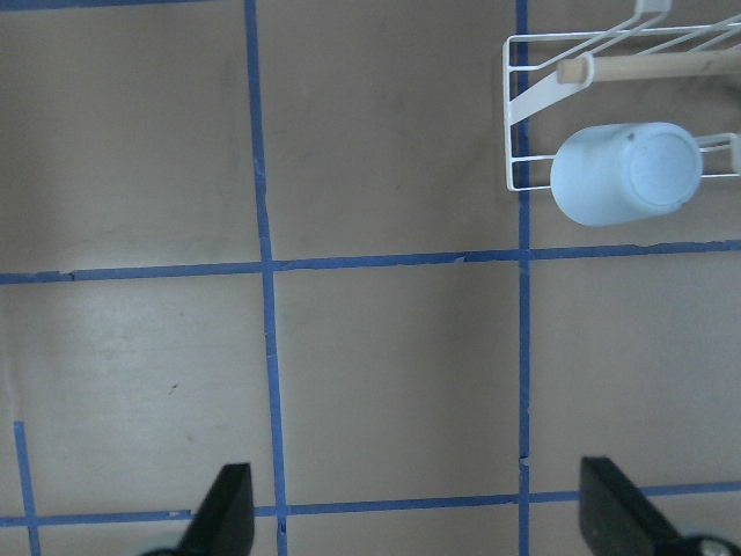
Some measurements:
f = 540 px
**Would a move to the left bring the gripper in line with the white rack at (577, 66)? Return a boolean.**
False

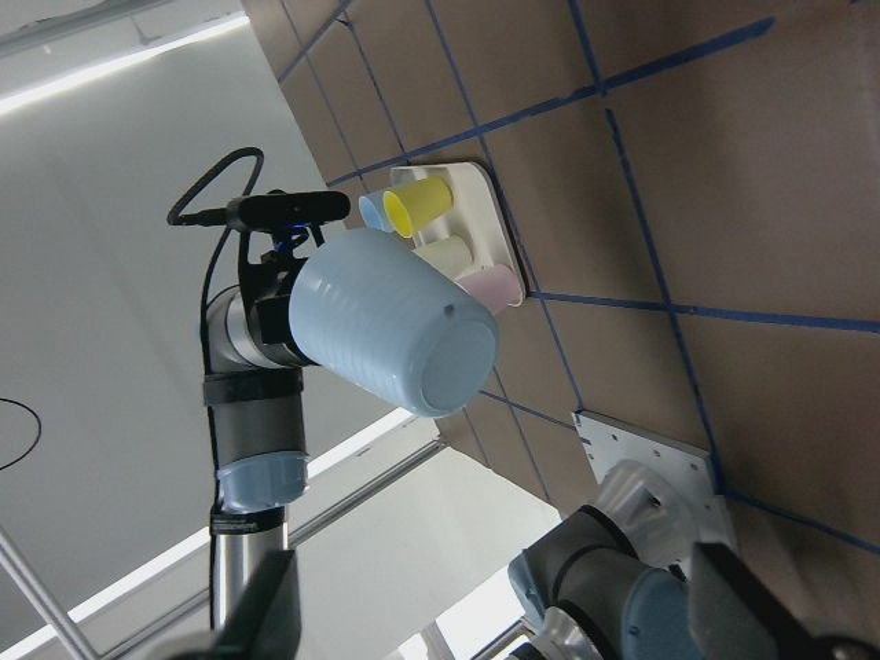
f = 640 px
**Would a move to the left bring the gripper in line with the IKEA cup at (377, 316)? Return a boolean.**
True

